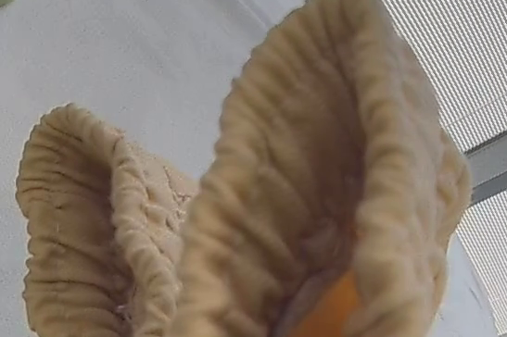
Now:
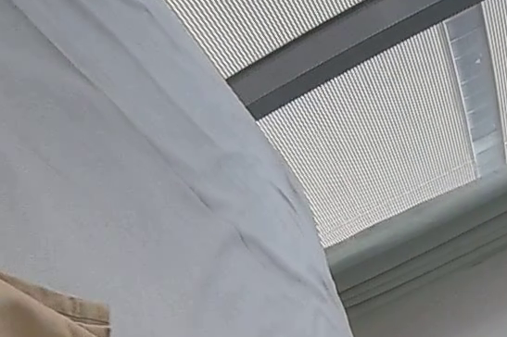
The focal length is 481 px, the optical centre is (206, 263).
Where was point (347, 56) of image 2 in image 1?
out of view
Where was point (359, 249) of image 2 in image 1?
out of view
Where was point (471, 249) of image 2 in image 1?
out of view
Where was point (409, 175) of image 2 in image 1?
out of view
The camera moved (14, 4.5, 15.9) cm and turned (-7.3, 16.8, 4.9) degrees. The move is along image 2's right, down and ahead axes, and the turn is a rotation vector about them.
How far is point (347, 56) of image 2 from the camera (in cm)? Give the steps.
Match in image 1: out of view, so can't triangulate
Estimated depth ≈ 121.9 cm
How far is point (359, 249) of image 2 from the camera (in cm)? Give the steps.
Match in image 1: out of view, so can't triangulate
Estimated depth ≈ 171.7 cm
